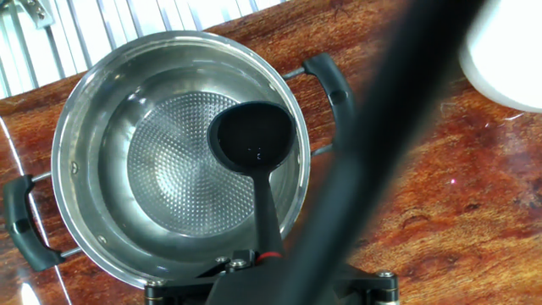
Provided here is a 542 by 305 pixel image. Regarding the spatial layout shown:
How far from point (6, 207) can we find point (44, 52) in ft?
0.789

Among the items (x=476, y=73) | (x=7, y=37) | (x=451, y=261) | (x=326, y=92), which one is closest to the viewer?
(x=326, y=92)

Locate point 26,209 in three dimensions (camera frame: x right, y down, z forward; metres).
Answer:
(-0.266, 0.056, 0.412)

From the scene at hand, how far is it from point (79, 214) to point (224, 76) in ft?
0.776

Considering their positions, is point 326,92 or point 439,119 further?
point 439,119

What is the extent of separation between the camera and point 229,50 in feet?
1.409

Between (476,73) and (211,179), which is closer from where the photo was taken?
(476,73)

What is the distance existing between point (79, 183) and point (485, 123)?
0.515 m

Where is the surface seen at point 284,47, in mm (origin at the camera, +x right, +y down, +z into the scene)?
(13, -151, 522)

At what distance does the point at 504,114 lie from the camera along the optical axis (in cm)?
50.2

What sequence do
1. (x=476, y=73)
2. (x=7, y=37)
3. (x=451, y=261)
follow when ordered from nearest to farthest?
(x=476, y=73) → (x=451, y=261) → (x=7, y=37)

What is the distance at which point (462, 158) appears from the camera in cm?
50.1

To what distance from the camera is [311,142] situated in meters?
0.512

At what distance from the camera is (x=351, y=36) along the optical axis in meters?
0.518

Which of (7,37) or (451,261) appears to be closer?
(451,261)

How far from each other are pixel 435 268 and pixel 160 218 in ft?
1.184

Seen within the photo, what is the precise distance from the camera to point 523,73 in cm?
45.7

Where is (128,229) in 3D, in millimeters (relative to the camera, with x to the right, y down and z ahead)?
(-184, 90, 483)

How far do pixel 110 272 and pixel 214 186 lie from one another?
156 millimetres

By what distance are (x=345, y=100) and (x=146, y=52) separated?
0.777 feet

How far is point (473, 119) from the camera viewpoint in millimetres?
503

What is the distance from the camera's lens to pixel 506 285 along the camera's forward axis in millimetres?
488

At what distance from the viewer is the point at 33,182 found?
42.6cm
